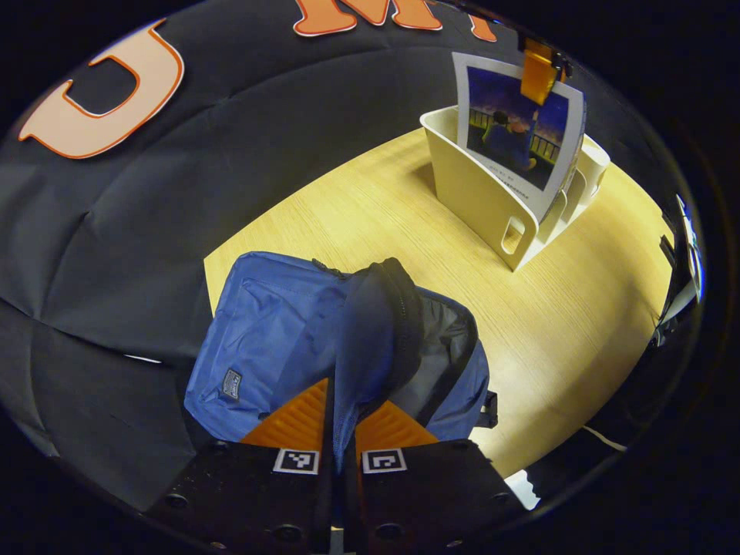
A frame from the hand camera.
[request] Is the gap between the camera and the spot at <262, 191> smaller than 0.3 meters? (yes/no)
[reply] no
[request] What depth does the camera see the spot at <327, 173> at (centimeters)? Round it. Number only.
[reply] 57
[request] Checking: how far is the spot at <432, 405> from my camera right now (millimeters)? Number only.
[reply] 237
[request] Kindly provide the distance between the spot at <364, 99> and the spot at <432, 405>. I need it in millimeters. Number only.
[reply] 633
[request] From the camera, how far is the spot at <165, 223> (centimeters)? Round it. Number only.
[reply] 38
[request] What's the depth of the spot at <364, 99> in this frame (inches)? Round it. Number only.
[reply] 16
